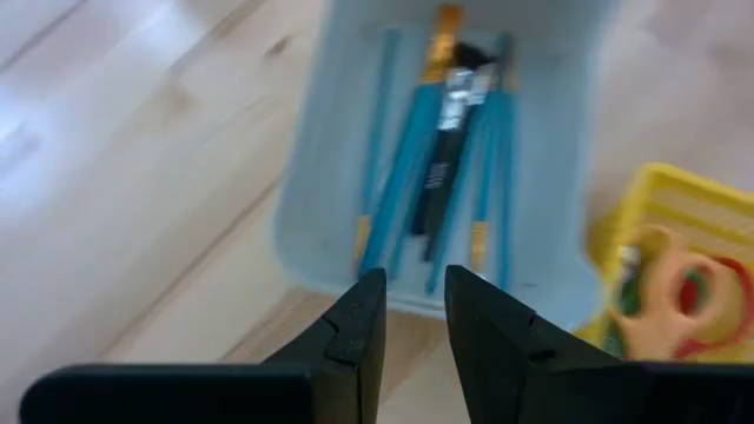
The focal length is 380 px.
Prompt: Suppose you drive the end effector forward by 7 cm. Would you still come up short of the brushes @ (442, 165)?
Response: yes

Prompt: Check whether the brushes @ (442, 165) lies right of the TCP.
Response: yes

